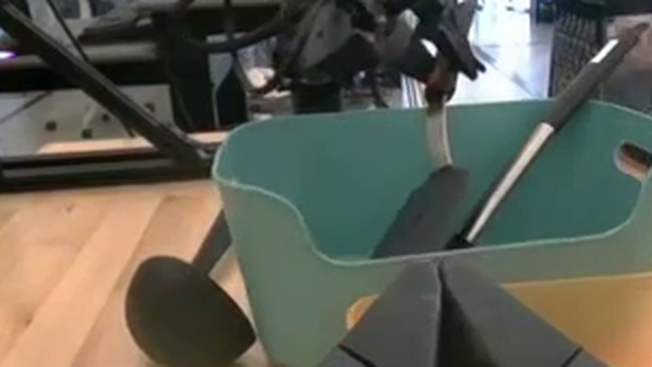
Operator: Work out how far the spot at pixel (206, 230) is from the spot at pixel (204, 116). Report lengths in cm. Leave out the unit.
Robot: 70
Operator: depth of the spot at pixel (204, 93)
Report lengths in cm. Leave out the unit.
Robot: 129
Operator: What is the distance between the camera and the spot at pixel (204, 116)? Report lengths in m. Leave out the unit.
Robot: 1.30
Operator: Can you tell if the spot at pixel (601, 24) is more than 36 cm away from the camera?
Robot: yes
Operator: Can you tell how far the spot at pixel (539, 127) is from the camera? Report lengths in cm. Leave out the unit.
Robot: 50
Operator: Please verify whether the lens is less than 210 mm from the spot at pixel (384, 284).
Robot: no
